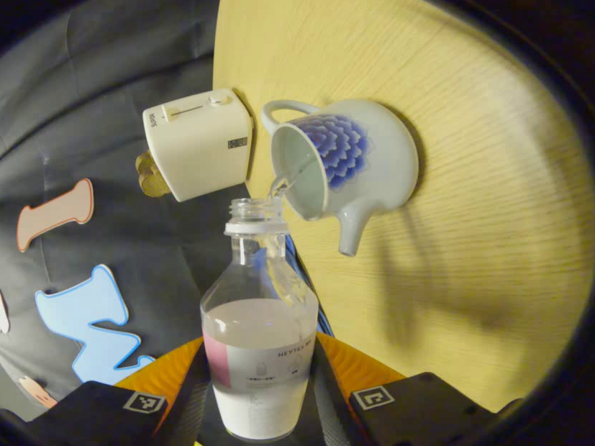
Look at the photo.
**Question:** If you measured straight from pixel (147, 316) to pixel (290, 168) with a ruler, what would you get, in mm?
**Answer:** 515

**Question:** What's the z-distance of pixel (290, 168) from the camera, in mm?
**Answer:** 147

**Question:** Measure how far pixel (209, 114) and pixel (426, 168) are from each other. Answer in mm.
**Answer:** 299

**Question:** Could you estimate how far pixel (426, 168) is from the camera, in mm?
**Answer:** 126

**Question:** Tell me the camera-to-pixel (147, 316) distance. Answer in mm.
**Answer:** 409

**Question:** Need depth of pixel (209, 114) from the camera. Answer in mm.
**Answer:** 288

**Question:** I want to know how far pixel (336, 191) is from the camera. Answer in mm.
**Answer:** 111

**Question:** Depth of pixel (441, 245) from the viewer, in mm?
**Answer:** 138

